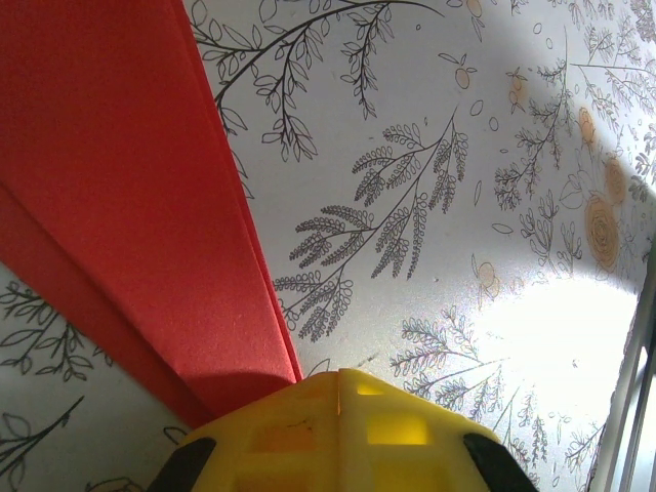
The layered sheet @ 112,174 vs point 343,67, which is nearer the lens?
The layered sheet @ 112,174.
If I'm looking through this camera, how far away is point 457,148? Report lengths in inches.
5.6 in.
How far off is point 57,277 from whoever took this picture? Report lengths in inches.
2.7 in.
